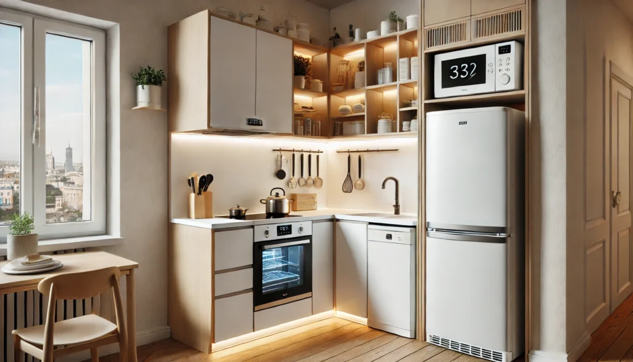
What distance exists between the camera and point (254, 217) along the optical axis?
3.80 meters

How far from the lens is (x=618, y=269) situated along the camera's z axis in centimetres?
425

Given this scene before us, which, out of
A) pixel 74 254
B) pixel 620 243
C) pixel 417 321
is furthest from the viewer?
pixel 620 243

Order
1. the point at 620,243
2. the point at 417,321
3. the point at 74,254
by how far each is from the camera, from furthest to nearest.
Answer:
the point at 620,243
the point at 417,321
the point at 74,254

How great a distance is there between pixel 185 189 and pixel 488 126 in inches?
86.5

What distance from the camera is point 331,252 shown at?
13.0 feet

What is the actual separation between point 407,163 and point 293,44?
138cm

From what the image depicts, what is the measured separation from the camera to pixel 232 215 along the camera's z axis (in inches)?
144

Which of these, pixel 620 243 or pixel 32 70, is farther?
pixel 620 243

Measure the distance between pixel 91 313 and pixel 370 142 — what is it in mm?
2624

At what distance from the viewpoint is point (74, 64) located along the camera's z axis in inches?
130

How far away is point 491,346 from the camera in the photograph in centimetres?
309

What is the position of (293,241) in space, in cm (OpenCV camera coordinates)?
(-18, 46, 365)

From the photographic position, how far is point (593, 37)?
3.51 metres

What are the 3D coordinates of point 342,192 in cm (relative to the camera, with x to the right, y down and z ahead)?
(25, 11, 462)

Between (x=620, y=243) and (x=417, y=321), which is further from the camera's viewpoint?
(x=620, y=243)

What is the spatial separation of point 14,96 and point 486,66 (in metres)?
3.03

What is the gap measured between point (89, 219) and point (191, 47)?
1393mm

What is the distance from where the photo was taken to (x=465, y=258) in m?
3.18

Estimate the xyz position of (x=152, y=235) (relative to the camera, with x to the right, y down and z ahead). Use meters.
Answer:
(-1.19, 0.39, 3.50)

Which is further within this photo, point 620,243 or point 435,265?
point 620,243

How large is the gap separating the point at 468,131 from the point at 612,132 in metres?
1.74

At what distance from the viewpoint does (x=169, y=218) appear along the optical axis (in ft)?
11.7
